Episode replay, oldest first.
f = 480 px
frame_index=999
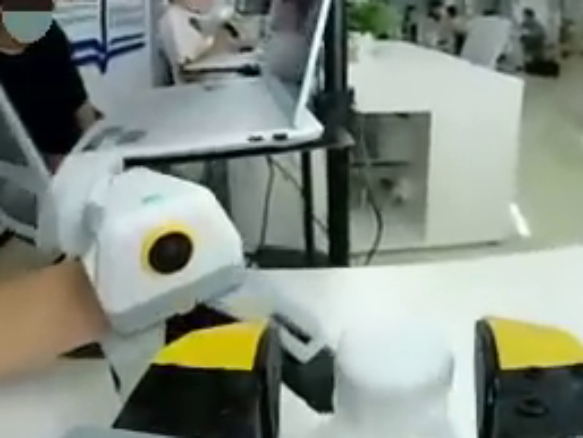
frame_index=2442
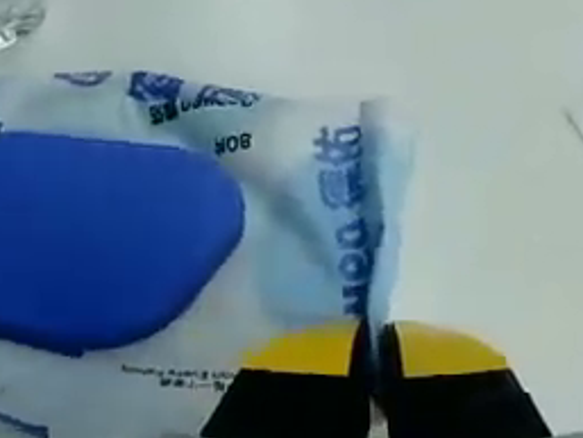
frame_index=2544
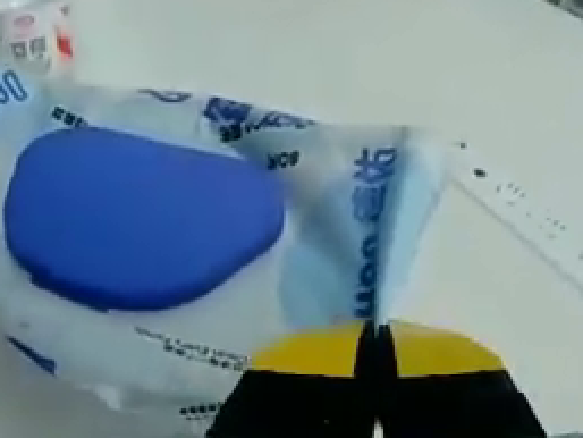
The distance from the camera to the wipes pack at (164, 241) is 153 mm.
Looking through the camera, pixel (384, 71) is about 473 mm away.
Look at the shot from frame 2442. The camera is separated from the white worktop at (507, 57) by 216 mm.
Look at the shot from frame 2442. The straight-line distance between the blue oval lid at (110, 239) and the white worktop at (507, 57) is 201 mm.
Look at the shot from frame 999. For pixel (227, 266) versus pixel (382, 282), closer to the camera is pixel (227, 266).
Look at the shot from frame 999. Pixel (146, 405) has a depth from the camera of 82 mm.
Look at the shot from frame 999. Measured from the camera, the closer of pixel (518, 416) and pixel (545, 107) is pixel (518, 416).
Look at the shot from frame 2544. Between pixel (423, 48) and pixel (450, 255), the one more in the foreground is pixel (450, 255).
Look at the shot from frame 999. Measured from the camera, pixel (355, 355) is 112 mm away.
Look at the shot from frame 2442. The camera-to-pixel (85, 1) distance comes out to 234 mm.
